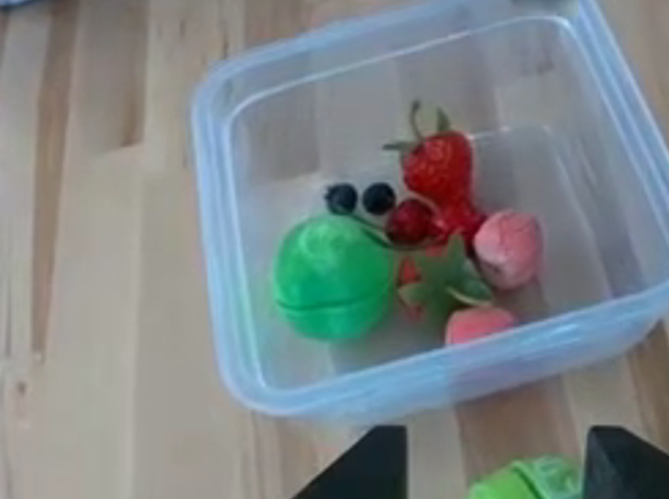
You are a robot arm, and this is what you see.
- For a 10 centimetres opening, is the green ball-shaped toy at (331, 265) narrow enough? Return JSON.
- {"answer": true}
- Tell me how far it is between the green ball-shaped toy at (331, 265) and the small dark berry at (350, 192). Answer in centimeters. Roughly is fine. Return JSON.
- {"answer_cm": 7}
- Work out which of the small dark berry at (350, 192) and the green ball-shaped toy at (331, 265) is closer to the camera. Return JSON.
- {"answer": "green ball-shaped toy"}
